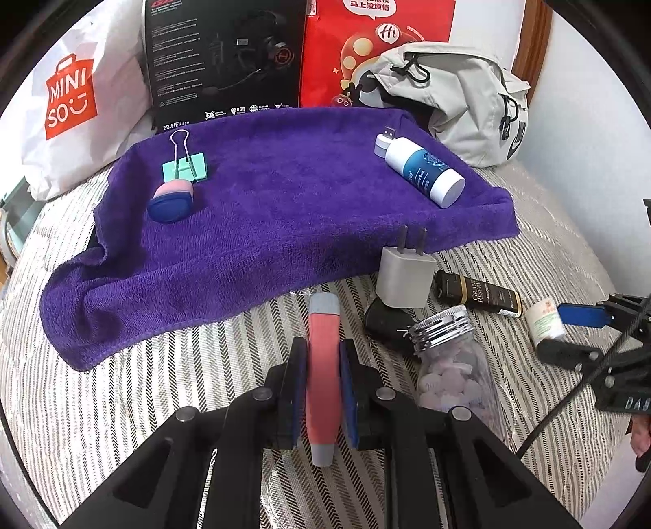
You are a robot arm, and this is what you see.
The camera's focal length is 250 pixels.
How do the striped bedcover located at (143, 387) and the dark brown tube located at (478, 293) compare, which is closer to the camera? -> striped bedcover
How distant is the white-and-blue bottle located at (423, 171) from pixel (322, 468) (cm)? Digits only. -> 22.5
camera to the small USB plug located at (385, 140) distance pls
Use cm. Digits only. -> 22.5
Tell me how far into the scene the purple towel located at (265, 228) sits, measured from the camera. Use cm. Digits only. -> 16.7
The grey bag located at (468, 102) is how far from the camera (cm)? Digits only. -> 21.6
How far does the white charger located at (405, 281) sit from the purple towel located at (265, 228) (cm)? Digits only. -> 9.9
I want to know how far pixel (389, 273) is from the camera. Use cm. Digits only. -> 12.9
What is the Euclidean distance between the dark brown tube located at (478, 293) and the small USB plug located at (385, 140) (cm)? Digits only. -> 17.8
